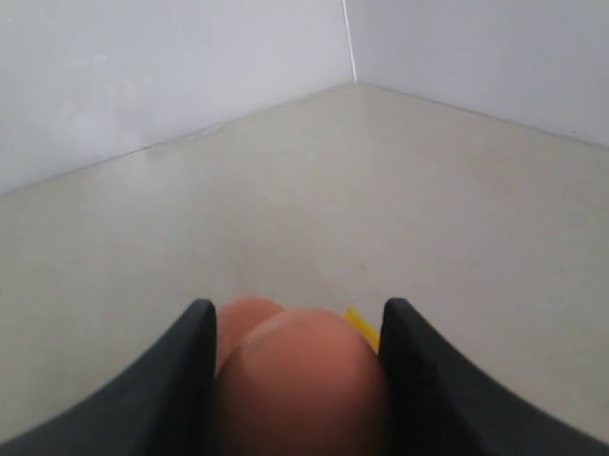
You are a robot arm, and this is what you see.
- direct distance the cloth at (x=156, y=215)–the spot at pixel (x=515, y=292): Not in frame
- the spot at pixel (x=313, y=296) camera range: 12 inches
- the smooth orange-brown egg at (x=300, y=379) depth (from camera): 3 inches
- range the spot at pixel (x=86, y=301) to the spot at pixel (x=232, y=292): 5 inches
